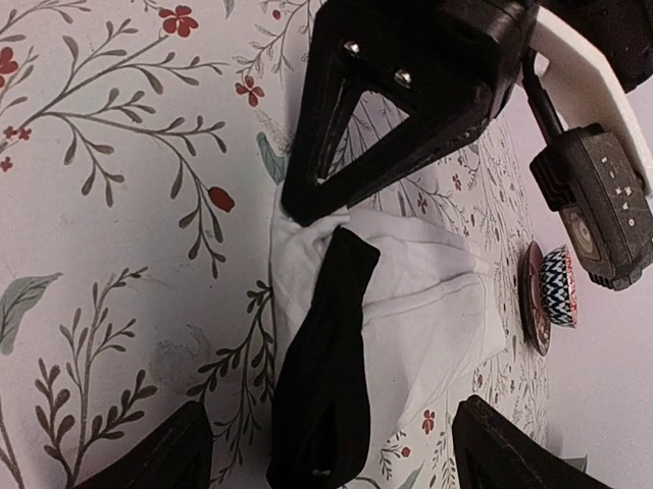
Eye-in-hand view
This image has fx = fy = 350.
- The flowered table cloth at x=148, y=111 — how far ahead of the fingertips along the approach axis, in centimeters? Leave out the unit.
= 5.2
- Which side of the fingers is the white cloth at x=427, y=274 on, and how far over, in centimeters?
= 5.4 right
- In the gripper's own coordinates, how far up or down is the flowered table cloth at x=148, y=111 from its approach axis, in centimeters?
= 8.4 up
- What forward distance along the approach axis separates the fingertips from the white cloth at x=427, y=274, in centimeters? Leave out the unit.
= 10.0
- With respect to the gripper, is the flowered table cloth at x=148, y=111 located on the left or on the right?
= left
